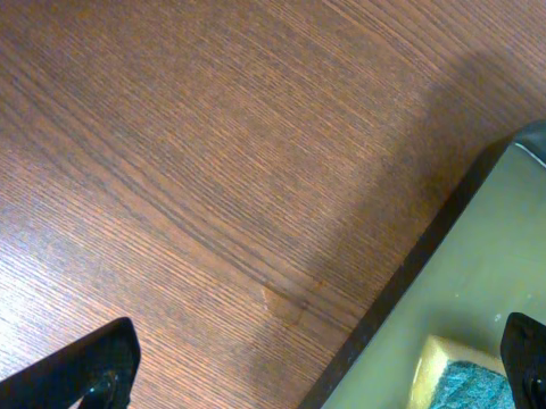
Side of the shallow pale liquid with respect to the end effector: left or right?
right
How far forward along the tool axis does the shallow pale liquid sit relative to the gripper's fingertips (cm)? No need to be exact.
13
